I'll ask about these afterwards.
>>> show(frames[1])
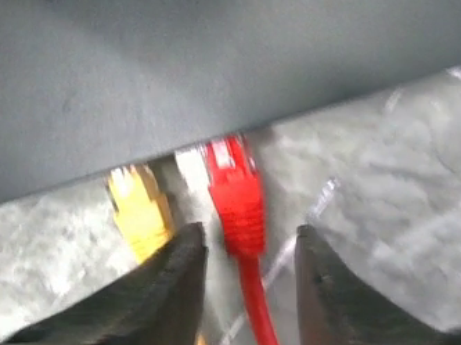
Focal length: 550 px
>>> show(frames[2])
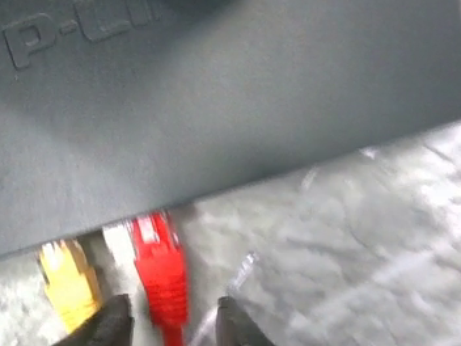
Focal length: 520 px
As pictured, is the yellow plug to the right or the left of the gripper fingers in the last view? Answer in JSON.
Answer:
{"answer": "left"}
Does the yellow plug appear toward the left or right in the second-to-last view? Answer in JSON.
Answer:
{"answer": "left"}
